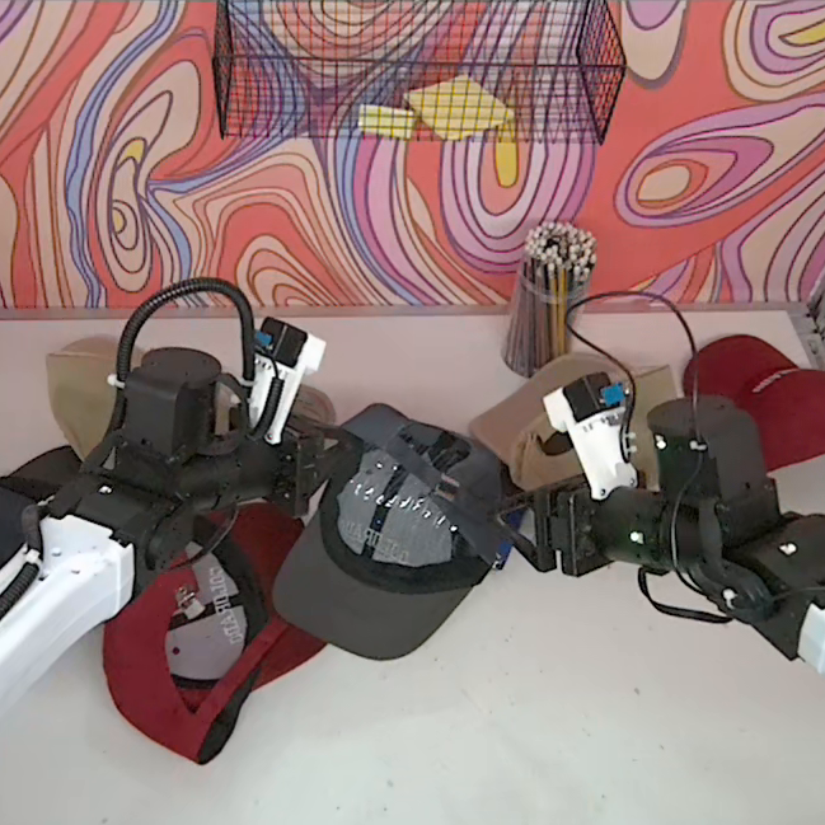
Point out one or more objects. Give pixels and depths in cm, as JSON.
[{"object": "yellow sticky notes", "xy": [453, 106], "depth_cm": 92.3}, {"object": "pencil cup with pencils", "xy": [552, 285], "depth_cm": 104.6}]
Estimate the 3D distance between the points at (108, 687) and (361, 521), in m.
0.284
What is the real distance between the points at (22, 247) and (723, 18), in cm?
86.0
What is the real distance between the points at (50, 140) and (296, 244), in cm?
32.0
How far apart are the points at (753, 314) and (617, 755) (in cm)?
65.8
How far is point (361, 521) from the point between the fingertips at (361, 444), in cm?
15.0
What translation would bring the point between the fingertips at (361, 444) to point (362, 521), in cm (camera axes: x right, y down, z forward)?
0.4, 8.3, 12.5
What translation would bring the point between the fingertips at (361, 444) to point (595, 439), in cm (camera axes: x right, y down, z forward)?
17.8, -0.8, -8.8
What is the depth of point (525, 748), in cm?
87.6
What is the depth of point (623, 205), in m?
1.157
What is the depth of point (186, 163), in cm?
110.5
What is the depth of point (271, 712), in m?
0.890
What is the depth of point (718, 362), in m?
1.180
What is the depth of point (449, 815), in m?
0.844
